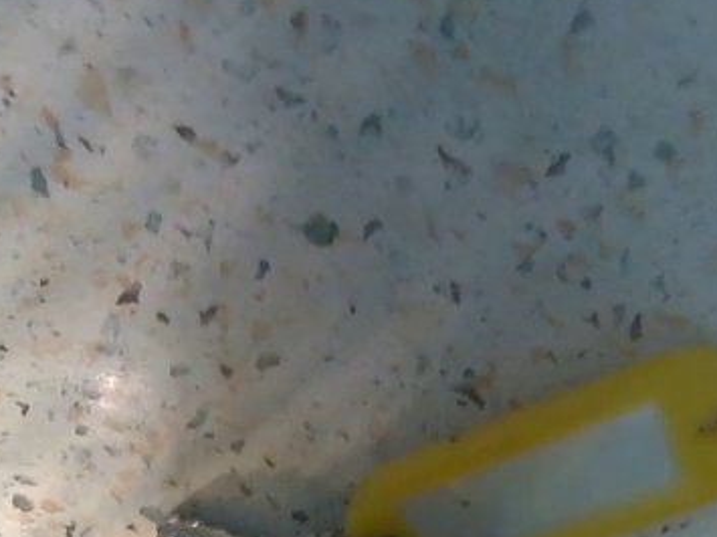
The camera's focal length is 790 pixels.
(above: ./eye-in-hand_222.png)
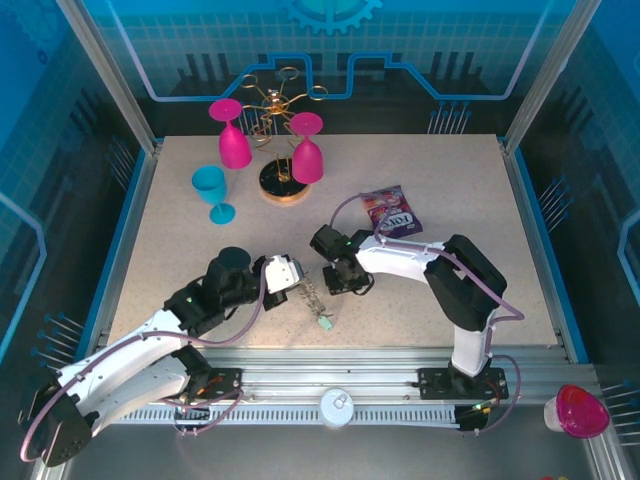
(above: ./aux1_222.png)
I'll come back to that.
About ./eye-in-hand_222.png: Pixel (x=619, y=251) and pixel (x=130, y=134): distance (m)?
I get 0.052 m.
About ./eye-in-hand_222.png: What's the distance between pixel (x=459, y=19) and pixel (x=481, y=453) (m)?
Straight line: 0.047 m.
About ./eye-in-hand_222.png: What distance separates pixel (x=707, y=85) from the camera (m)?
Maybe 0.077 m.
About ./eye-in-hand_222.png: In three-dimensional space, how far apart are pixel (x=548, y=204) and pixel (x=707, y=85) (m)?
Roughly 0.019 m in a straight line.
